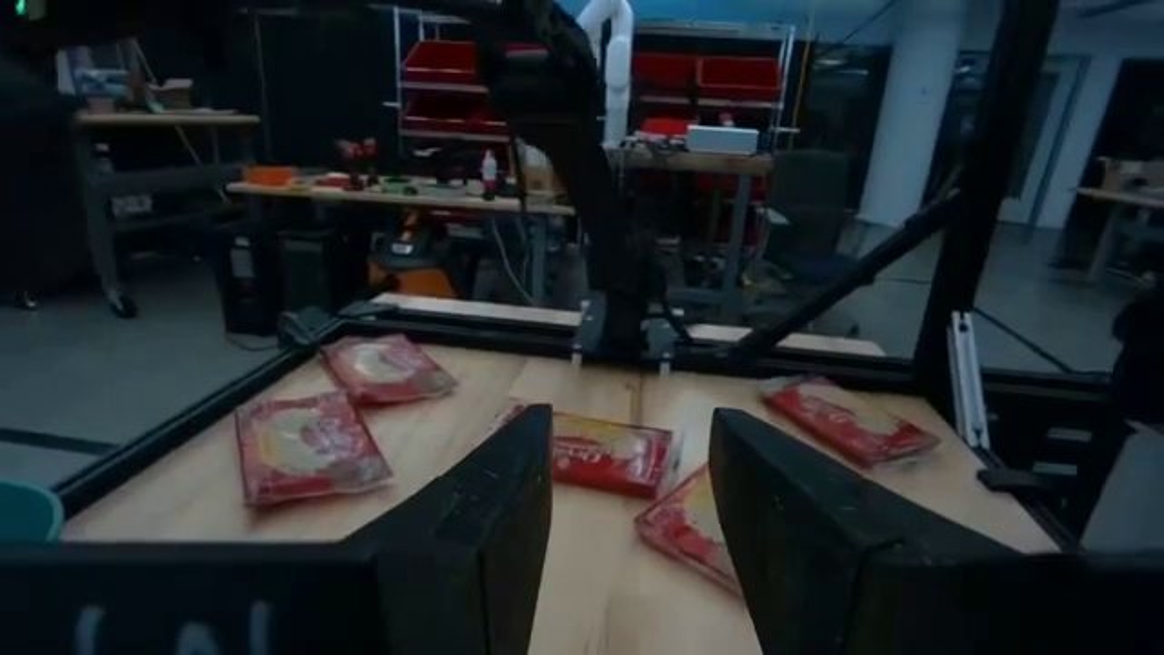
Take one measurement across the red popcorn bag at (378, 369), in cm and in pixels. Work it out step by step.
Real span ≈ 11.9 cm
Edge pixels: (331, 372), (440, 367)
Span in pixels = √((440 − 331)² + (372 − 367)²) = 109 px
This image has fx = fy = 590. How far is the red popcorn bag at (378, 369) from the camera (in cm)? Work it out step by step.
Distance = focal length × real span ÷ span in pixels = 590 × 11.9 ÷ 109 = 64.4 cm
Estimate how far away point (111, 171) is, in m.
3.602
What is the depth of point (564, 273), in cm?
378.4
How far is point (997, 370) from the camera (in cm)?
74.9
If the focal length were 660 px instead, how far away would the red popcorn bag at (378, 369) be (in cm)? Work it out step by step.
Distance = focal length × real span ÷ span in pixels = 660 × 11.9 ÷ 109 = 72.1 cm
